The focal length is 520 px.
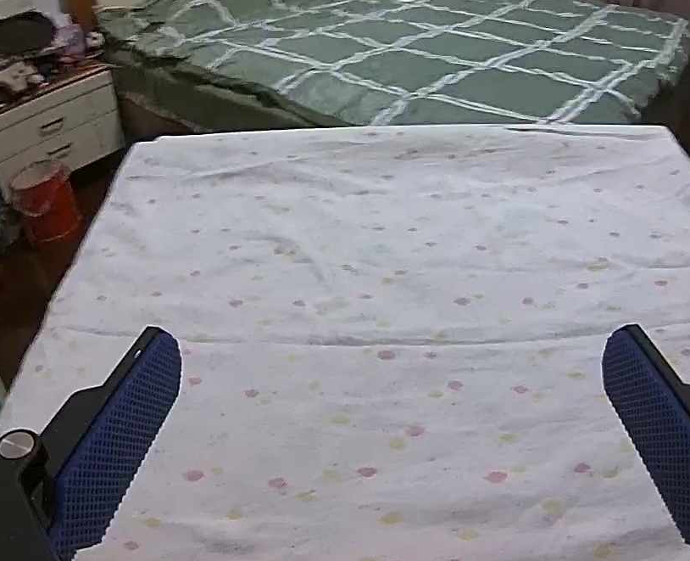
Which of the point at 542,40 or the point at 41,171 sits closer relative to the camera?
the point at 542,40

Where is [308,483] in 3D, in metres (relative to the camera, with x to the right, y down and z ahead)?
(-0.021, 0.113, 0.273)

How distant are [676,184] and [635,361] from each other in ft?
1.555

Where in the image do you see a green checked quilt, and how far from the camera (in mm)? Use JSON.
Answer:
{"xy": [416, 40], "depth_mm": 1492}

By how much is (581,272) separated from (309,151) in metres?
0.299

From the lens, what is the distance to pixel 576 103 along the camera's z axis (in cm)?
100.2

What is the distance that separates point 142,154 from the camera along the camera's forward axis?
56.3cm

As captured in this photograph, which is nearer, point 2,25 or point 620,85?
point 620,85

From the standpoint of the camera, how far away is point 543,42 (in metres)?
1.432

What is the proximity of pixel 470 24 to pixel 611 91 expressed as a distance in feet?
2.540

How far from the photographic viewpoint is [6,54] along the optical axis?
148.5cm

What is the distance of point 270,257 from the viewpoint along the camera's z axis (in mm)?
428

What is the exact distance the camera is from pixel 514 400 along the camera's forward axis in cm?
30.5

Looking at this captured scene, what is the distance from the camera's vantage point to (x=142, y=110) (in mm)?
1758

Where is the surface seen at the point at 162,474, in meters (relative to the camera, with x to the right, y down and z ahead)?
(-0.107, 0.116, 0.279)

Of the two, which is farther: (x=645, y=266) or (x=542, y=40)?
(x=542, y=40)

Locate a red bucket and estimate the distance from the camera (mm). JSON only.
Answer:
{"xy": [47, 197], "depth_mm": 1621}

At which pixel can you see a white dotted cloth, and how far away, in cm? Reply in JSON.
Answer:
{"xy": [408, 260], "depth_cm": 41.4}

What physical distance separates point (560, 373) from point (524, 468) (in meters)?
0.077

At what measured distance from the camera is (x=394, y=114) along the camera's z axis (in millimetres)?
1076
